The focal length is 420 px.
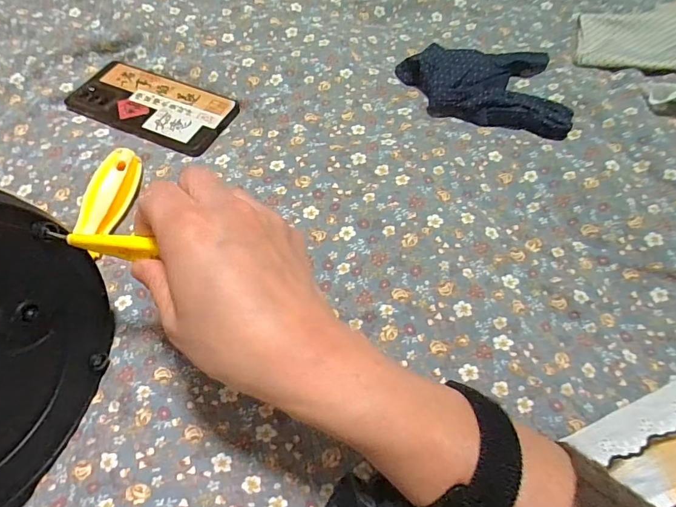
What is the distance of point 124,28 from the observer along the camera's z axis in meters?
0.46

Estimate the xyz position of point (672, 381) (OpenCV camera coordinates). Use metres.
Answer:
(0.239, 0.092, 0.304)

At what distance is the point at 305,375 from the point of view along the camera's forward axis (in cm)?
18.2

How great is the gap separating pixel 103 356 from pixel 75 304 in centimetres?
5.3

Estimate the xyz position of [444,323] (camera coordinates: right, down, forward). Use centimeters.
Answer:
(7.7, 5.1, 30.7)

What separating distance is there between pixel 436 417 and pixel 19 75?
0.51 meters

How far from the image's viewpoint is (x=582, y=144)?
0.38m

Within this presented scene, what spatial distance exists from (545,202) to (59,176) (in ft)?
1.40

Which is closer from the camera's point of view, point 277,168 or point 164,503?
point 164,503

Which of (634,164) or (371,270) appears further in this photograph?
(634,164)

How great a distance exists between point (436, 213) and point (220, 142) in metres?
0.21

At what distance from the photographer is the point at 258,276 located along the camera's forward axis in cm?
18.9

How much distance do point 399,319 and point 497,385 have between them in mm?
79

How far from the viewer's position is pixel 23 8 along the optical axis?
18.83 inches

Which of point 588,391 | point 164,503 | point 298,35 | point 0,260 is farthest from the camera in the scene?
point 298,35

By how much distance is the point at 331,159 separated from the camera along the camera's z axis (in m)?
0.36

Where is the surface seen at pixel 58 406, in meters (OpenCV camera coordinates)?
(-0.182, 0.099, 0.271)

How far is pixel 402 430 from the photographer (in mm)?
179

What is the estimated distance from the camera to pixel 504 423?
0.20 meters

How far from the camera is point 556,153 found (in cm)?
38.0

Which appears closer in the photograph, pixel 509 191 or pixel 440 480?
pixel 440 480

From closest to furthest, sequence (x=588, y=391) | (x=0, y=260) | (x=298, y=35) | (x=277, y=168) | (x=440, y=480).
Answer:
(x=440, y=480) < (x=0, y=260) < (x=588, y=391) < (x=277, y=168) < (x=298, y=35)

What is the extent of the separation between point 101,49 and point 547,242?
0.49 meters
